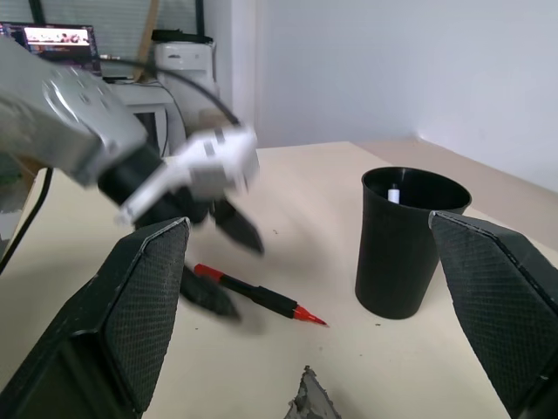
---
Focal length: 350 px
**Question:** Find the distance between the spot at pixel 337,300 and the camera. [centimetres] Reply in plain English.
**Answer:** The distance from the camera to the spot at pixel 337,300 is 31.8 centimeters.

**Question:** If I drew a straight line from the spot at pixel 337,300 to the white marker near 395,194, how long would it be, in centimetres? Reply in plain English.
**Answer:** The spot at pixel 337,300 and the white marker near 395,194 sit about 11.1 centimeters from each other.

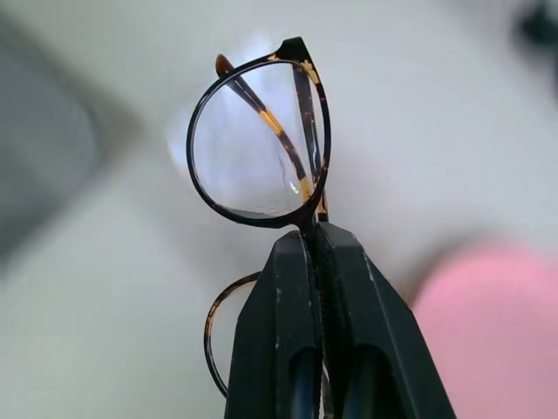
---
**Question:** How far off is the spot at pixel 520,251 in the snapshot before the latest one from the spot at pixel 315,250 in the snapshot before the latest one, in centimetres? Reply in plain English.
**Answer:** The vector from the spot at pixel 315,250 in the snapshot before the latest one to the spot at pixel 520,251 in the snapshot before the latest one has a length of 31.8 centimeters.

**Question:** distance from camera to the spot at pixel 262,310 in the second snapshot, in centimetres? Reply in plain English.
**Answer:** The distance from the camera to the spot at pixel 262,310 in the second snapshot comes out to 6.7 centimeters.

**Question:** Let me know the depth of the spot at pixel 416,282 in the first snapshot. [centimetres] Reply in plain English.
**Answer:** Judging by eye, the spot at pixel 416,282 in the first snapshot is 27.2 centimeters from the camera.

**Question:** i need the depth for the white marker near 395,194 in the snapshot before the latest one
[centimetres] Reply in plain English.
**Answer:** Relative to the camera, the white marker near 395,194 in the snapshot before the latest one sits at a depth of 30.7 centimeters.

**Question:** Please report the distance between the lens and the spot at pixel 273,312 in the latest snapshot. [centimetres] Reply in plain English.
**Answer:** The depth of the spot at pixel 273,312 in the latest snapshot is 6.5 centimeters.

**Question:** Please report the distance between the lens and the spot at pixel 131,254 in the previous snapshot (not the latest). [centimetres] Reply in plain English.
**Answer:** The scene depth at the spot at pixel 131,254 in the previous snapshot (not the latest) is 7.0 centimeters.

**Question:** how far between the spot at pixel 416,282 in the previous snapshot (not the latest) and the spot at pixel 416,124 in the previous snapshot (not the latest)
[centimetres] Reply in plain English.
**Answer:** The distance from the spot at pixel 416,282 in the previous snapshot (not the latest) to the spot at pixel 416,124 in the previous snapshot (not the latest) is 59.5 centimeters.

